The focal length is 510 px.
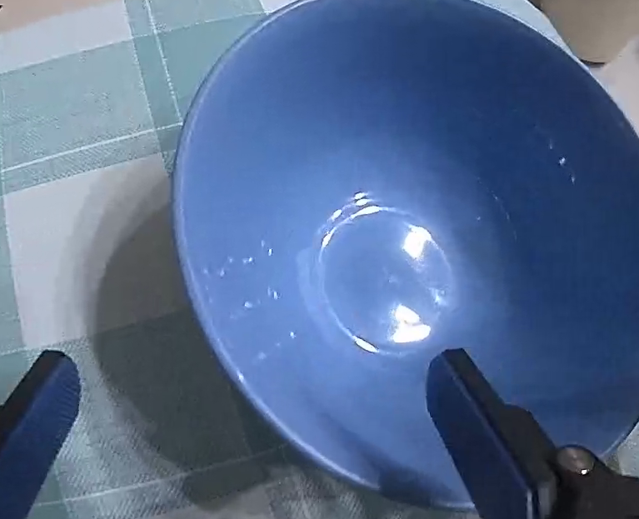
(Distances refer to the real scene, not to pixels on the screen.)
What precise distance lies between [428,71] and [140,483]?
0.193m

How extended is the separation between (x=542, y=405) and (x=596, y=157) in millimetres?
94

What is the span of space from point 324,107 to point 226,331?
0.313ft

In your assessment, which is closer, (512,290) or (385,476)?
(385,476)

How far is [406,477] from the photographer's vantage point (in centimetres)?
11.8

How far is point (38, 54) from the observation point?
0.736ft

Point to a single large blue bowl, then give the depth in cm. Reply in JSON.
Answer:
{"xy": [426, 230], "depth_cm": 21.0}

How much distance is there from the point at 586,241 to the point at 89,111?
22.9 centimetres

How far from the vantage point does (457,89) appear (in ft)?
0.622

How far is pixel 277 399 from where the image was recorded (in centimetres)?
11.8

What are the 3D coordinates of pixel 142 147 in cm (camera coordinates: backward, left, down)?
(-21.9, 8.1, -5.1)

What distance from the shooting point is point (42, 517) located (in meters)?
0.161

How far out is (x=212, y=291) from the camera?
0.123 metres

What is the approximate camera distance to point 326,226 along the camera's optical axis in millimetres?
196

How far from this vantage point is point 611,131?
16.9 centimetres

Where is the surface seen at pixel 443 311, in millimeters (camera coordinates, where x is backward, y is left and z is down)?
(-202, -50, 21)

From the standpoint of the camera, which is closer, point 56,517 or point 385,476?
point 385,476

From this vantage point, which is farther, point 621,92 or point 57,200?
point 621,92
